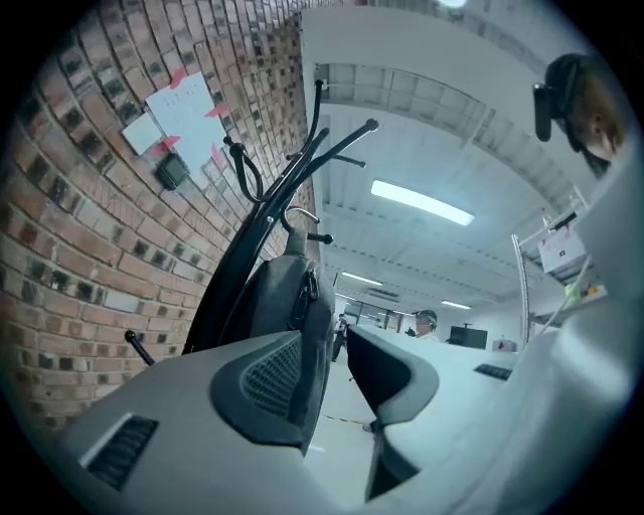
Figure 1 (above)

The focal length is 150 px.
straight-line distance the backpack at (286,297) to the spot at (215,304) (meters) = 0.129
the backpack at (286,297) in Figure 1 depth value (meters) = 0.136
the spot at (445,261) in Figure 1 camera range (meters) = 2.697
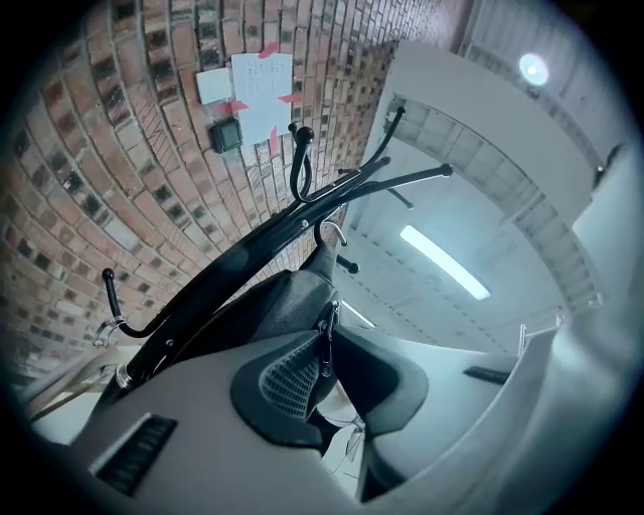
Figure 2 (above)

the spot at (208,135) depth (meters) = 0.301
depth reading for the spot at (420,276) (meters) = 2.160
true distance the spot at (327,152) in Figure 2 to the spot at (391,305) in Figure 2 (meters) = 3.438
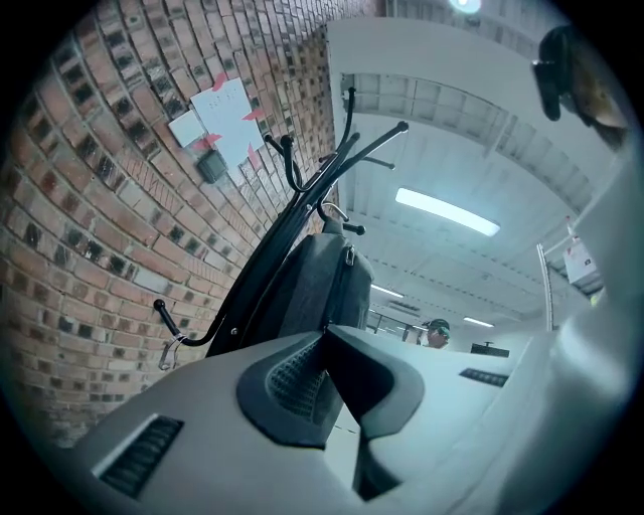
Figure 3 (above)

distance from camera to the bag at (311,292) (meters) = 0.139
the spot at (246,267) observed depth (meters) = 0.227
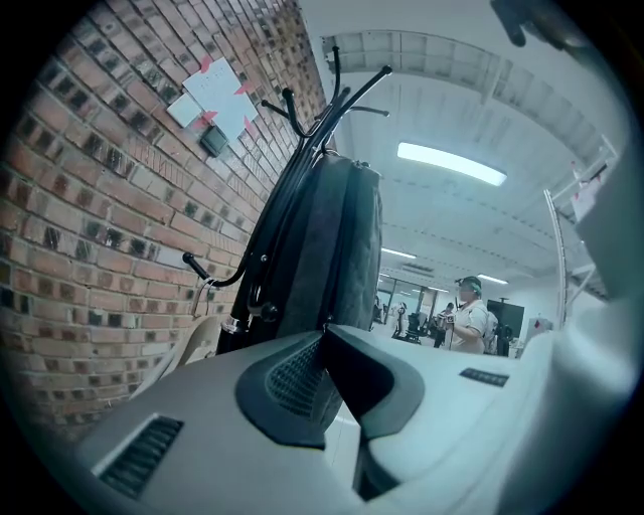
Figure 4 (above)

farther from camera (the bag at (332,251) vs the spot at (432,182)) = spot at (432,182)
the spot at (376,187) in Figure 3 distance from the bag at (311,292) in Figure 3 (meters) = 2.113
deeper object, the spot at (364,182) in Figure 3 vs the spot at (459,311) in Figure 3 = spot at (459,311) in Figure 3
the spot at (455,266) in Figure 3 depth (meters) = 2.372
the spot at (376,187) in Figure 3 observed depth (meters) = 1.880
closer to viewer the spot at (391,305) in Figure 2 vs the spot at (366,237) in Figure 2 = spot at (366,237) in Figure 2
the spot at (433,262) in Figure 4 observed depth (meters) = 4.170
